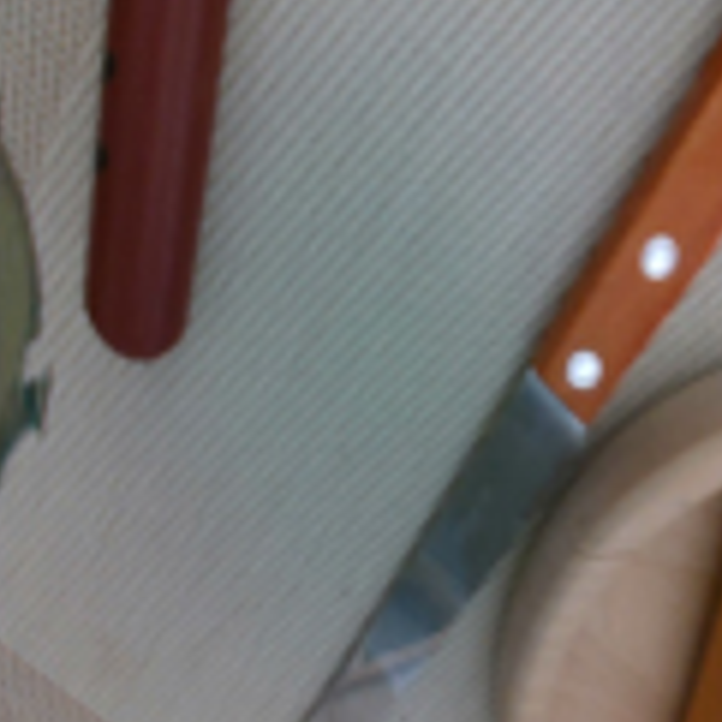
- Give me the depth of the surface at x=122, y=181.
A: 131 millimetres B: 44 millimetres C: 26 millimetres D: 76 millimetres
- A
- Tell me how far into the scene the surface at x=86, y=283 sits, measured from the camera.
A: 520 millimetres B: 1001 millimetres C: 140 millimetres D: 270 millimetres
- C
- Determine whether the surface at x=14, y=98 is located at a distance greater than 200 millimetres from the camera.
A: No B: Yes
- A
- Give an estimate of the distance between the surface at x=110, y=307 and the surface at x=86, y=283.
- 7 millimetres.
